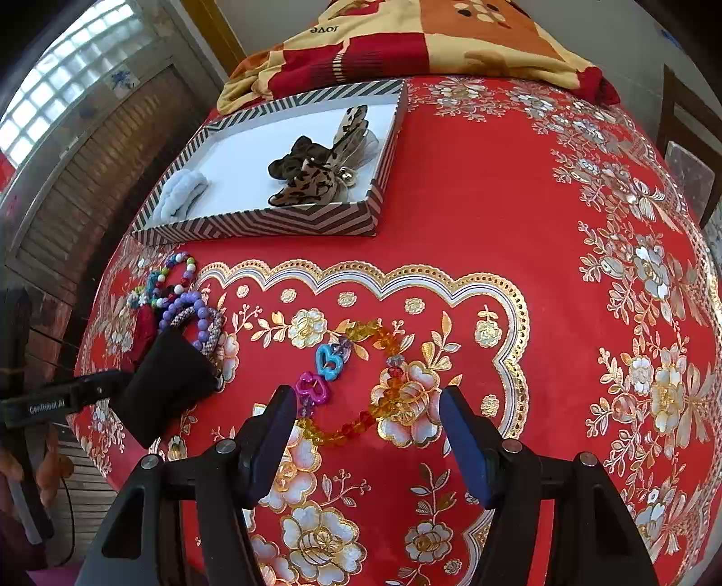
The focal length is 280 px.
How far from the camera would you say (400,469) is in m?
0.14

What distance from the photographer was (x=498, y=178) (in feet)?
0.63

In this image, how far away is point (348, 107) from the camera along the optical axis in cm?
28.1

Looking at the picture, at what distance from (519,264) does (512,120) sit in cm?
20.9

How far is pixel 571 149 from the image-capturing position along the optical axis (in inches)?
7.49

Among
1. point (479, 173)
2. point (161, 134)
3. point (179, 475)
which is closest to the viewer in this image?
point (179, 475)

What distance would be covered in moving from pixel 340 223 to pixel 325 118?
0.21m

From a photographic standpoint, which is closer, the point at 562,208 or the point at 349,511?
the point at 349,511

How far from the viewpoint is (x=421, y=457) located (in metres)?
0.14

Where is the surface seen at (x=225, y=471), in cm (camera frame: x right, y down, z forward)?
(-3.8, 4.1, 6.1)

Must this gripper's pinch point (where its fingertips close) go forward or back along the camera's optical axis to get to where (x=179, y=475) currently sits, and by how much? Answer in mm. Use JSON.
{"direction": "back", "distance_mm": 70}

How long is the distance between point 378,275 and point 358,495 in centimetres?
13.9

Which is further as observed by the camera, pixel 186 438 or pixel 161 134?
pixel 161 134

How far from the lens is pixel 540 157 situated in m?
0.19

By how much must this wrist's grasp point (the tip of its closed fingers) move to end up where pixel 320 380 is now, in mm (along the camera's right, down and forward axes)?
(-27, 0, 35)

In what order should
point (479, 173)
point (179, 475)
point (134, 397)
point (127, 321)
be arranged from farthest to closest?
point (127, 321), point (479, 173), point (134, 397), point (179, 475)

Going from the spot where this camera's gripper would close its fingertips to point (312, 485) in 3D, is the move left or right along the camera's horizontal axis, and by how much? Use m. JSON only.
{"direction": "left", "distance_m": 0.032}

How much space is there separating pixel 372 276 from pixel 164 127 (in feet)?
2.35

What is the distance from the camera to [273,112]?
300mm

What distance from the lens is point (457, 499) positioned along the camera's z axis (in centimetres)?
12.4

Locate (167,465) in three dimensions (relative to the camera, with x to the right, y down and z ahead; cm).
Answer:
(-6.0, 4.5, 6.1)

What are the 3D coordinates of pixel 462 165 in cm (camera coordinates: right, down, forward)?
(8.7, -13.5, 20.6)

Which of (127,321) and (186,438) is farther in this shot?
(127,321)

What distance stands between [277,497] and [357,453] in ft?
0.21

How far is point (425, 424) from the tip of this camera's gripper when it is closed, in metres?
0.04

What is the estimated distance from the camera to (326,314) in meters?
0.18

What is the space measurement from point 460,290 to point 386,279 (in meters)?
0.05
